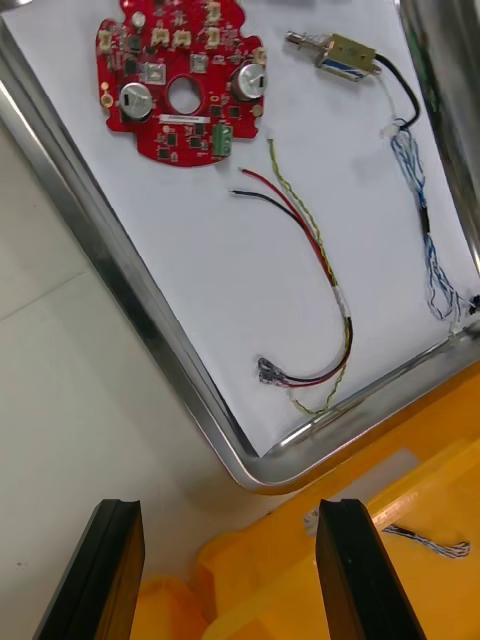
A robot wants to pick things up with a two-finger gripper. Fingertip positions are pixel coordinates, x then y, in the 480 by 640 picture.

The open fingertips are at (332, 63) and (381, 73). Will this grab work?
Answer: No

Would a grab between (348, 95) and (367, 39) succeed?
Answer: Yes

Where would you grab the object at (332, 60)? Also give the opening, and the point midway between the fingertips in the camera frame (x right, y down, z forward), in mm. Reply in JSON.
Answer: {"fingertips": [[326, 91], [341, 24]], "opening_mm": 38, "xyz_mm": [62, -159, 237]}

